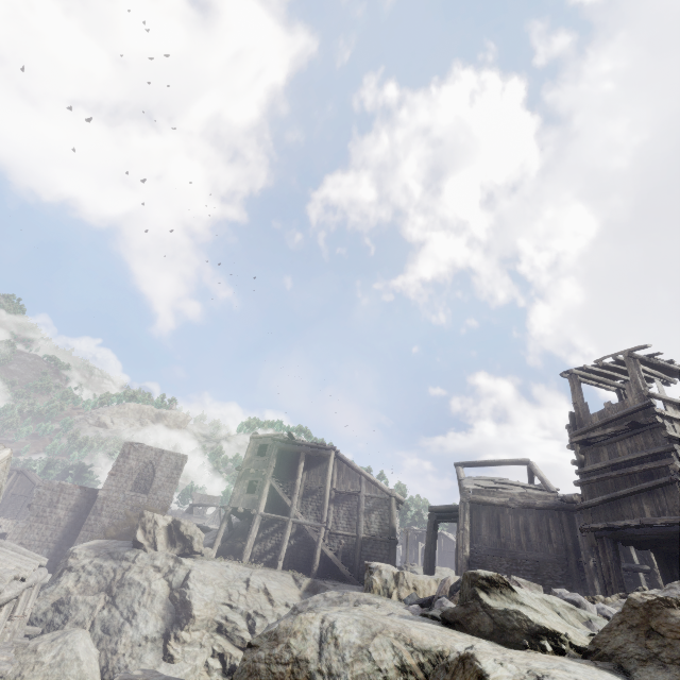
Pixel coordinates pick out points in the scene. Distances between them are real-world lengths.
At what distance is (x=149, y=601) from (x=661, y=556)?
71.6 ft

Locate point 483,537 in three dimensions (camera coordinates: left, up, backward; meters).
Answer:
(-7.72, -10.57, -18.23)

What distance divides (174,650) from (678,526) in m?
19.6

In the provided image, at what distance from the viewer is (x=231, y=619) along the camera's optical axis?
16516 mm

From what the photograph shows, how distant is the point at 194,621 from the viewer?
623 inches

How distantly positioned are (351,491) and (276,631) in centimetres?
2505

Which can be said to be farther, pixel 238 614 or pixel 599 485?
pixel 238 614

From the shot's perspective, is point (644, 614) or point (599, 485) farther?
point (599, 485)

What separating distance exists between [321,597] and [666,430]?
11176mm

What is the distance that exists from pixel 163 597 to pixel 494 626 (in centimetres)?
1930

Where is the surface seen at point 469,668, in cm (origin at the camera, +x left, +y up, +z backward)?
(-92, -234, -242)

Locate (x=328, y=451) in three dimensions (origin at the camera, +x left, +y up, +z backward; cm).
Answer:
(88, -876, -2683)

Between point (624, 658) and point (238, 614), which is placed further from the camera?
point (238, 614)

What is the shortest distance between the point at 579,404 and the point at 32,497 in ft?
215

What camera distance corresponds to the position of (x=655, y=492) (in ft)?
33.5

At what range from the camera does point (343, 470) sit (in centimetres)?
2805

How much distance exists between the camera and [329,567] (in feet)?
78.9

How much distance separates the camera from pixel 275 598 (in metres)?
18.1

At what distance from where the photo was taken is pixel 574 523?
57.6ft

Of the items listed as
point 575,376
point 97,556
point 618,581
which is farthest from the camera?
point 97,556

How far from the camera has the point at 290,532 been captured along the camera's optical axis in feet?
83.0

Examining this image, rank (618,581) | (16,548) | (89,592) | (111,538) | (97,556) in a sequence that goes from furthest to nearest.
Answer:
(111,538), (97,556), (89,592), (16,548), (618,581)

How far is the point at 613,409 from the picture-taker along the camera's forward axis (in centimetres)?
1226
